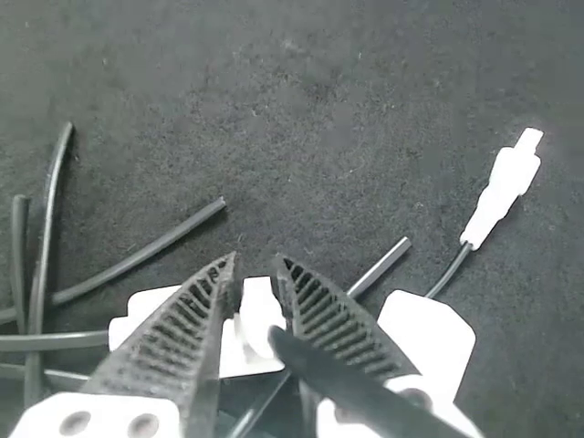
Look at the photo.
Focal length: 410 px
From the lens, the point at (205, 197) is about 16.5cm away.
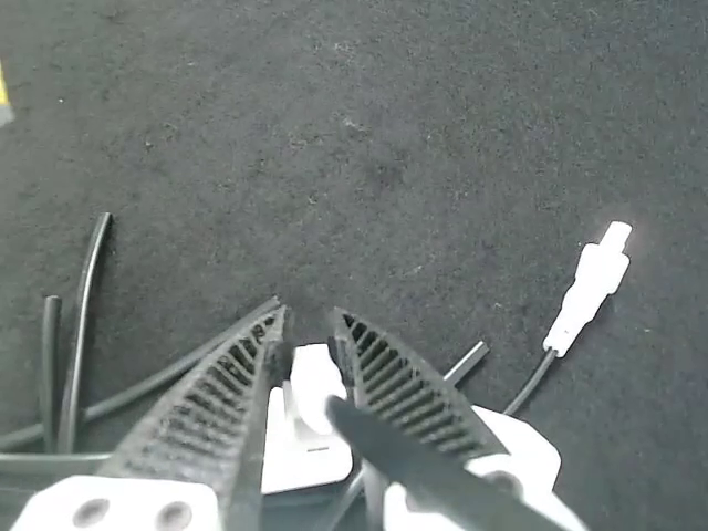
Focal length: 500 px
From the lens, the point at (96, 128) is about 20.5cm away.
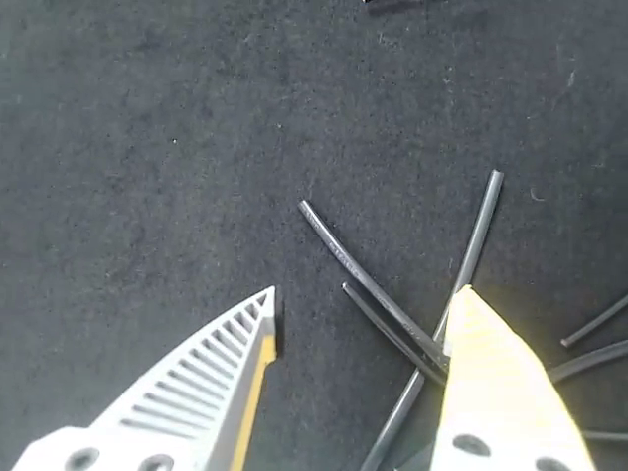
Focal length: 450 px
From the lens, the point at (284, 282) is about 17.2cm away.
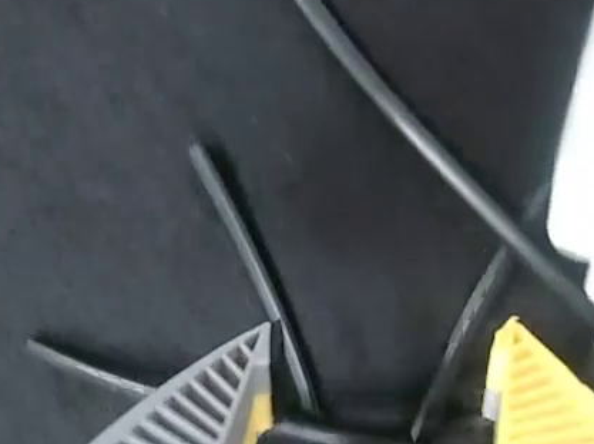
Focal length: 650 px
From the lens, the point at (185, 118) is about 15.0cm away.
